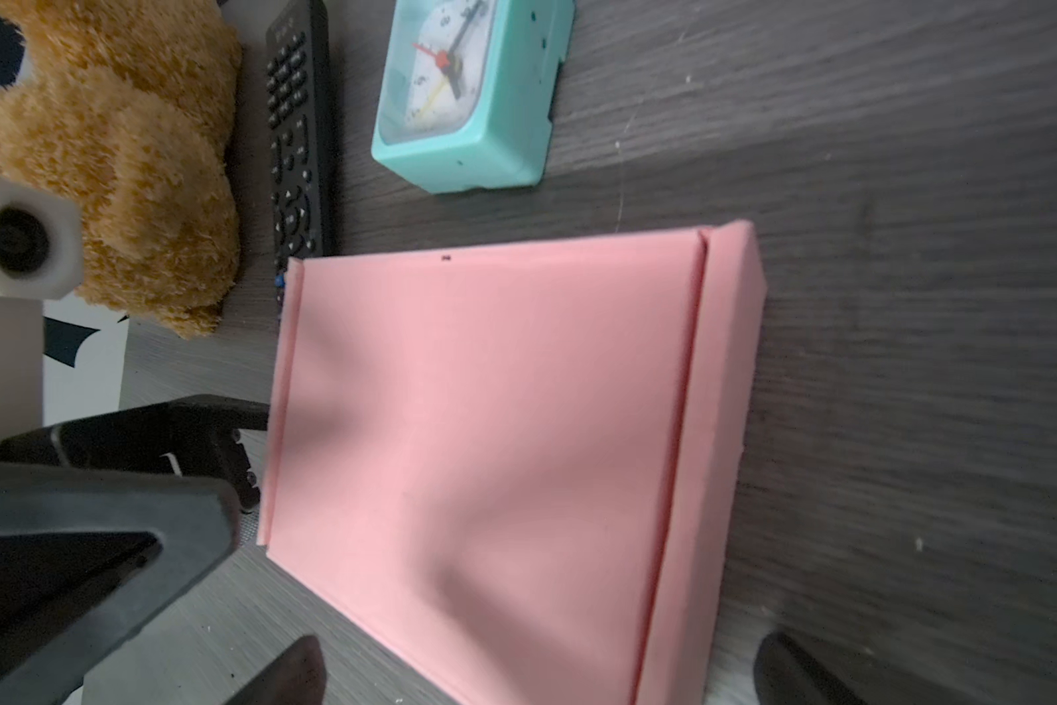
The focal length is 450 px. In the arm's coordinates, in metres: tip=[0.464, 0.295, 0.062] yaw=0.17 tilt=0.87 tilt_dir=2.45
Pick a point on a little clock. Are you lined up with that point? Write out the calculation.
Little clock: at (477, 56)
Going straight down, the gripper lands at: (549, 651)
Gap right in the image ≈ -0.025 m
Gap up in the image ≈ 0.154 m
Image right, in the arm's axes = (cos(yaw), sin(yaw)) = (cos(0.17), sin(0.17)) = (0.986, 0.169)
Image up, in the arm's axes = (-sin(yaw), cos(yaw)) = (-0.169, 0.986)
Move = gap right · image right + gap up · image up = -0.025 · (0.986, 0.169) + 0.154 · (-0.169, 0.986) = (-0.051, 0.148) m
New position = tip + move = (0.464, 0.295) + (-0.051, 0.148) = (0.413, 0.443) m
Length of the move = √((-0.051)² + 0.148²) = 0.157 m
Lined up (within 0.02 m)? 0.157 ≥ 0.02, so no
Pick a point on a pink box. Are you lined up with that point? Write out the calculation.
Pink box: at (512, 393)
Going straight down, the gripper lands at: (549, 651)
Gap right in the image ≈ -0.008 m
Gap up in the image ≈ 0.054 m
Image right, in the arm's axes = (cos(yaw), sin(yaw)) = (cos(0.17), sin(0.17)) = (0.986, 0.169)
Image up, in the arm's axes = (-sin(yaw), cos(yaw)) = (-0.169, 0.986)
Move = gap right · image right + gap up · image up = -0.008 · (0.986, 0.169) + 0.054 · (-0.169, 0.986) = (-0.017, 0.052) m
New position = tip + move = (0.464, 0.295) + (-0.017, 0.052) = (0.447, 0.347) m
Length of the move = √((-0.017)² + 0.052²) = 0.055 m
Lined up (within 0.02 m)? 0.055 ≥ 0.02, so no
